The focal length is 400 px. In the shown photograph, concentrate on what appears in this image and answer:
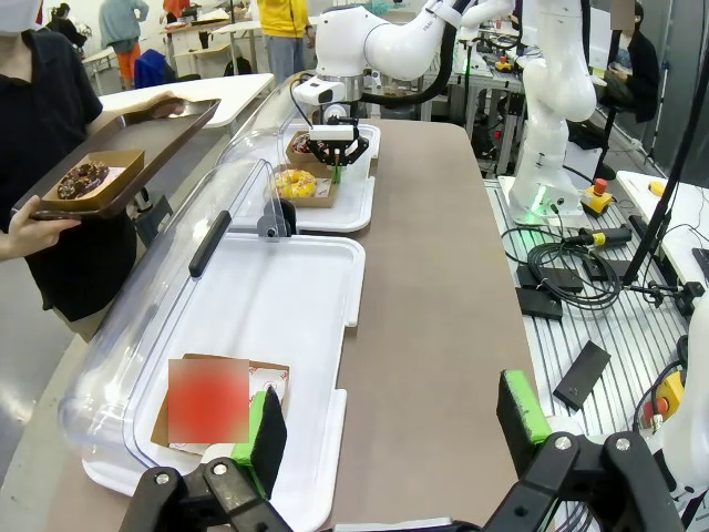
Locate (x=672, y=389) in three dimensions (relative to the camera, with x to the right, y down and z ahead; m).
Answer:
(0.554, 0.204, 0.519)

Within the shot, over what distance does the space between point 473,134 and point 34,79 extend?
9.035 feet

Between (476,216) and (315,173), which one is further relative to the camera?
(315,173)

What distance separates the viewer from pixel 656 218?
588 millimetres

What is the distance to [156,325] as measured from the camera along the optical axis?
328 millimetres

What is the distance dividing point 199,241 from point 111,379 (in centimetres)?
17.6

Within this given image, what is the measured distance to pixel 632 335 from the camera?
0.70 meters

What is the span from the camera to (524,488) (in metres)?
0.07

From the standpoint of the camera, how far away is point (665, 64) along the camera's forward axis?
2453 millimetres

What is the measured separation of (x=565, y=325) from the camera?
0.73m

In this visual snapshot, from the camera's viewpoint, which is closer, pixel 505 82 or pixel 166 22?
pixel 505 82

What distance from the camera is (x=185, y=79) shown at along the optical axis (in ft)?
9.82

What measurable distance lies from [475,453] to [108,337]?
414 millimetres

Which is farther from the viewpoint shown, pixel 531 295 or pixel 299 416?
pixel 531 295

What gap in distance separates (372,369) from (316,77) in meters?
0.52

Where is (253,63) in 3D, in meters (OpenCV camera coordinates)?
(-1.006, -2.079, 3.575)

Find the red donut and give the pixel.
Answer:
(212,400)

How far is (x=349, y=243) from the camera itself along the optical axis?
64.6cm
